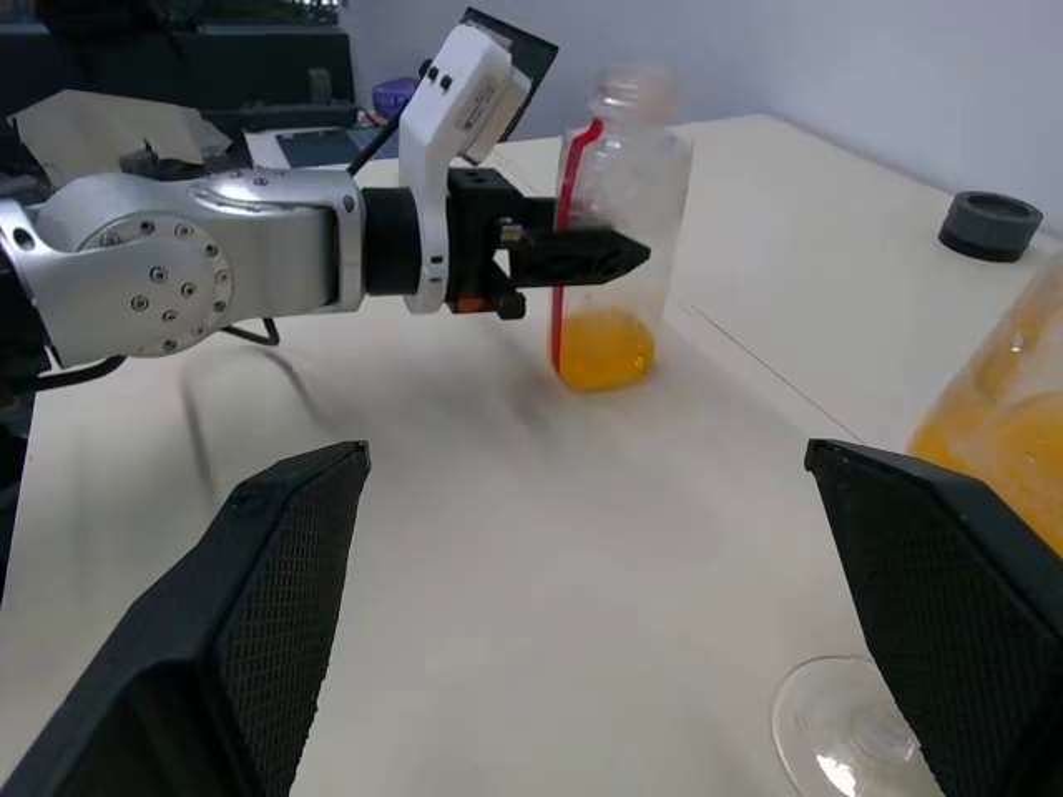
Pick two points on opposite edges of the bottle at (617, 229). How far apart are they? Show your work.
Actual size ≈ 16.4 cm
Opposite edges: (597, 388), (638, 65)
Apparent size = sqrt((638 - 597)^2 + (388 - 65)^2) = 326 px
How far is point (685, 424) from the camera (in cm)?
34.6
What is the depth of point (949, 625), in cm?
6.9
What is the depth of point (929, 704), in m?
0.073
